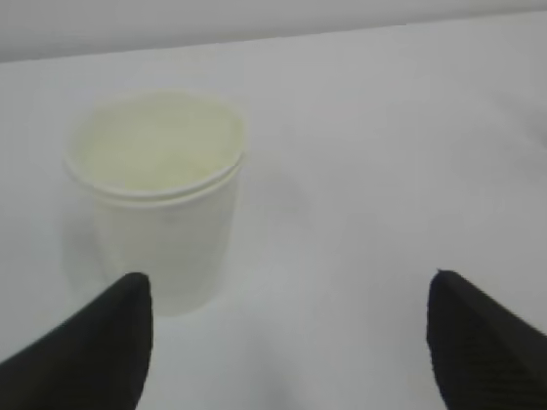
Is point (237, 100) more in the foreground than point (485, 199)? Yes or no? no
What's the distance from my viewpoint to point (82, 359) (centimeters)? 8.0 centimeters
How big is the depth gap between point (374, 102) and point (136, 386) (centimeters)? 29.6 centimeters
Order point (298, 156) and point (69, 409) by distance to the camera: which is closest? point (69, 409)
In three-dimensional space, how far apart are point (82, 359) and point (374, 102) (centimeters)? 35.4 centimeters
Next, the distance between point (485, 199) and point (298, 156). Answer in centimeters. 12.4 centimeters
